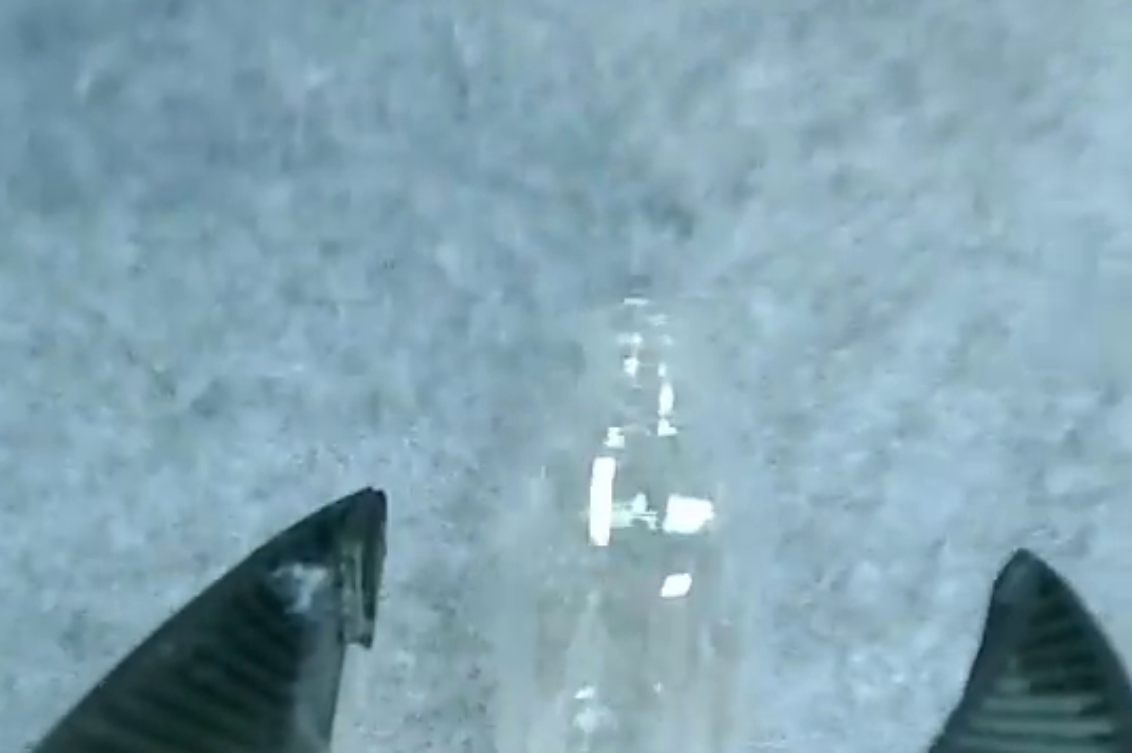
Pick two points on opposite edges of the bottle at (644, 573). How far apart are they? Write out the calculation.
Real size: about 4.7 cm
Edge pixels: (501, 572), (757, 575)
Apparent size = sqrt((757 - 501)^2 + (575 - 572)^2) = 256 px
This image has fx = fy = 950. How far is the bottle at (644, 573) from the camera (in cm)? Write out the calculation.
Depth = focal length * real size / apparent size = 950 * 4.7 / 256 = 17.4 cm
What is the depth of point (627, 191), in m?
0.150
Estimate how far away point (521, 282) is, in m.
0.155
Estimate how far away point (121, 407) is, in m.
0.162
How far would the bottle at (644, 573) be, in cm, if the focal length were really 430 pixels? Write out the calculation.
Depth = focal length * real size / apparent size = 430 * 4.7 / 256 = 7.9 cm
